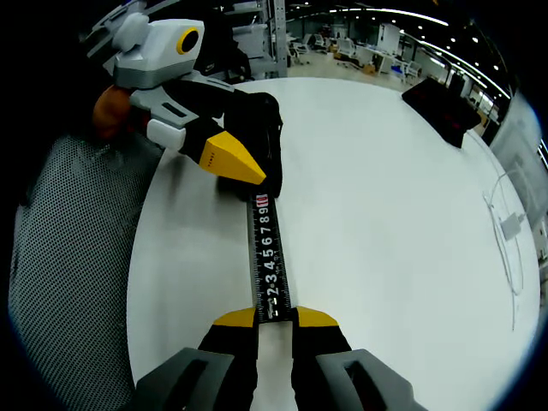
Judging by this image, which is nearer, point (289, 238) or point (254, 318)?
point (254, 318)

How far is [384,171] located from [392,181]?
16mm

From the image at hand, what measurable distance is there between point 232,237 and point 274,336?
9.1 centimetres

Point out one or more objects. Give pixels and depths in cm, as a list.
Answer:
- case (253, 128): 15.2 cm

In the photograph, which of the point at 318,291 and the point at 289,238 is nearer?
the point at 318,291

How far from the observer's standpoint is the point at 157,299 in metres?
0.130

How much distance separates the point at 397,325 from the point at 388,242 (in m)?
0.077

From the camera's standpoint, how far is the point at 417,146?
0.209m

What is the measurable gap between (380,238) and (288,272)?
0.090 metres

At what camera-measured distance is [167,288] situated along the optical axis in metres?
0.135

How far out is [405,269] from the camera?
5.12 inches

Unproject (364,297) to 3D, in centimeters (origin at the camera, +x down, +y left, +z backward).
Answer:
(6.5, -7.1, -12.4)

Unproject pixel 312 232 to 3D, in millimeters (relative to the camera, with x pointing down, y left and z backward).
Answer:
(13, -31, -155)

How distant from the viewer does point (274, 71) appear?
0.873 m

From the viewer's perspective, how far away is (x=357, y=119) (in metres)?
0.240

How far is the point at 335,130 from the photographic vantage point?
224 mm

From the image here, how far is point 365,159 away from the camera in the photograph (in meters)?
0.194

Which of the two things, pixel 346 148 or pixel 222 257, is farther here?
pixel 346 148
